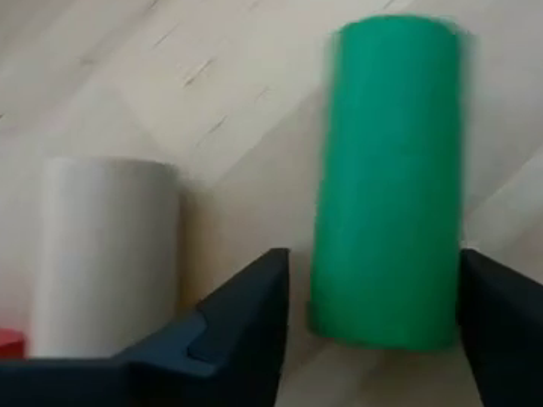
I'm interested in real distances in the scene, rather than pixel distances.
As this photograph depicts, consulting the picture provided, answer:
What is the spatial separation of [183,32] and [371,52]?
0.057 m

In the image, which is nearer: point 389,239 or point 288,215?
point 389,239

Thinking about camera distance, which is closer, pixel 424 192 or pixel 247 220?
pixel 424 192

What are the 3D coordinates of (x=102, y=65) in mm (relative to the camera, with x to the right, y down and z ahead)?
(-45, -37, 134)

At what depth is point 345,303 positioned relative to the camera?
0.092m

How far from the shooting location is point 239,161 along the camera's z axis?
0.123 m

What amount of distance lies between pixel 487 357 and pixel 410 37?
0.203 feet

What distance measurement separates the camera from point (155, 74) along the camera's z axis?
0.428 ft

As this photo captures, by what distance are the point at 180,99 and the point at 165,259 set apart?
1.76 inches

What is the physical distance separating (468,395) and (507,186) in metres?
0.048

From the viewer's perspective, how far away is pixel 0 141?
0.139m

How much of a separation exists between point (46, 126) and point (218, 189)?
0.170ft

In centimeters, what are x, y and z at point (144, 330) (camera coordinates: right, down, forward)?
(-2.5, 2.5, 10.0)

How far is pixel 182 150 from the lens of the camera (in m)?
0.127

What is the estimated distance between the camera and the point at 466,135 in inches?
4.36

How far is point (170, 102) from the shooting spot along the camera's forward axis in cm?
12.9

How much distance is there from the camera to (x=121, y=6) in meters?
0.135

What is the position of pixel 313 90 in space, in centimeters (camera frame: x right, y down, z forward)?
(1.1, -2.8, 12.0)

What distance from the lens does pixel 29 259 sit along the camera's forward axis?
133mm

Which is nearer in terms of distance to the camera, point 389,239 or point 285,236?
point 389,239
